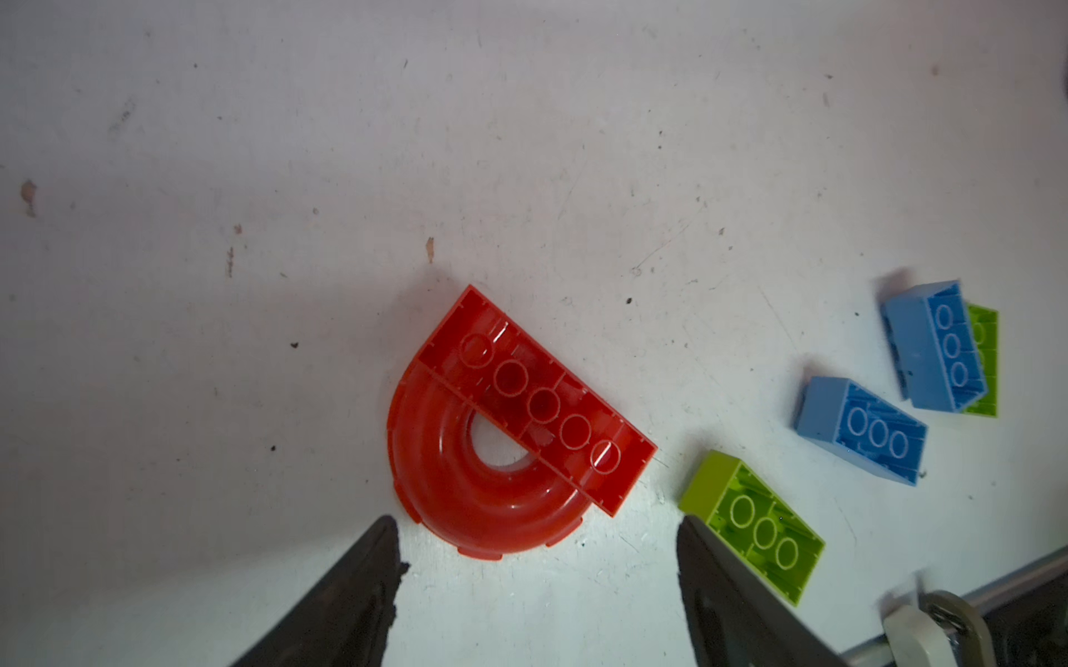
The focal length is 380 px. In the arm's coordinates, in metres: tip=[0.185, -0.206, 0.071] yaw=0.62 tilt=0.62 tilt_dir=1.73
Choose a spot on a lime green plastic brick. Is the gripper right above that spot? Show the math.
Lime green plastic brick: pixel (728, 498)
Where the gripper would land: (489, 476)
Offset right in the image: about 0.104 m
Offset up in the image: about -0.014 m
Image right, in the arm's axes = (cos(yaw), sin(yaw)) = (cos(0.62), sin(0.62)) = (0.814, 0.581)
Image up, in the arm's axes = (-sin(yaw), cos(yaw)) = (-0.581, 0.814)
Move = offset right * image right + offset up * image up = 0.104 * (0.814, 0.581) + (-0.014) * (-0.581, 0.814) = (0.093, 0.049) m
New position = tip + move = (0.185, -0.206) + (0.093, 0.049) = (0.278, -0.157) m
Distance to move = sqrt(0.093^2 + 0.049^2) = 0.105 m
Lined up (within 0.02 m)? 0.105 >= 0.02, so no
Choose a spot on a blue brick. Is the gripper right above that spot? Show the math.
Blue brick: pixel (851, 422)
Where the gripper would land: (489, 476)
Offset right in the image: about 0.186 m
Offset up in the image: about 0.012 m
Image right, in the arm's axes = (cos(yaw), sin(yaw)) = (cos(0.62), sin(0.62)) = (0.814, 0.581)
Image up, in the arm's axes = (-sin(yaw), cos(yaw)) = (-0.581, 0.814)
Move = offset right * image right + offset up * image up = 0.186 * (0.814, 0.581) + 0.012 * (-0.581, 0.814) = (0.144, 0.118) m
New position = tip + move = (0.185, -0.206) + (0.144, 0.118) = (0.329, -0.088) m
Distance to move = sqrt(0.144^2 + 0.118^2) = 0.186 m
Lined up (within 0.02 m)? 0.186 >= 0.02, so no
